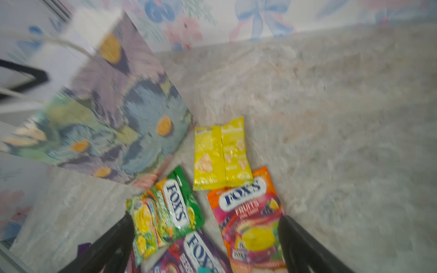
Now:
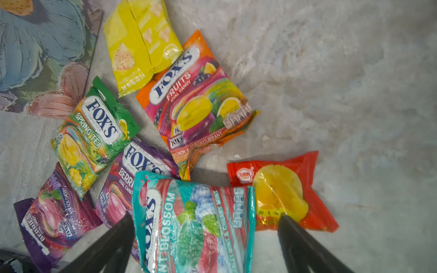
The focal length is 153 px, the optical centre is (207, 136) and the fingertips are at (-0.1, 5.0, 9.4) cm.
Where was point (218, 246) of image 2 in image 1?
out of view
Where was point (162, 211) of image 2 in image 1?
out of view
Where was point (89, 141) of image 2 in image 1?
[162, 218]
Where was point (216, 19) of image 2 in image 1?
[279, 162]
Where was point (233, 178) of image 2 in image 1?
out of view
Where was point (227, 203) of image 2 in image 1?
out of view
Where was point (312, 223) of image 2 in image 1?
out of view
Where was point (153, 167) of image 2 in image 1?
[212, 266]
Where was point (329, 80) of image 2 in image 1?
[367, 249]
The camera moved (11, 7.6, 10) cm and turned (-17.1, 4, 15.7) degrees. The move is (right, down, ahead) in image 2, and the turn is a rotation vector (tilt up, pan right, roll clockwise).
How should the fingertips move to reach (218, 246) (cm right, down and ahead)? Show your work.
Match in image 1: out of view, so can't triangulate
Estimated depth ≈ 16.9 cm
Right of the camera ≈ 1.3 cm
Down from the camera ≈ 11.4 cm
Offset = (right, down, depth) - fingertips = (1.3, 11.4, 16.9) - (-0.1, 5.0, 9.4) = (1.4, 6.4, 7.5) cm
Between the fingers? no
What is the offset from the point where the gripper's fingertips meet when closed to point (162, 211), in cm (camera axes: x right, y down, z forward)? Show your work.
Match in image 1: out of view, so can't triangulate
Estimated depth ≈ 17.9 cm
Right of the camera ≈ -5.2 cm
Down from the camera ≈ 8.2 cm
Offset = (right, down, depth) - fingertips = (-5.2, 8.2, 17.9) - (-0.1, 5.0, 9.4) = (-5.1, 3.2, 8.5) cm
Between the fingers? no
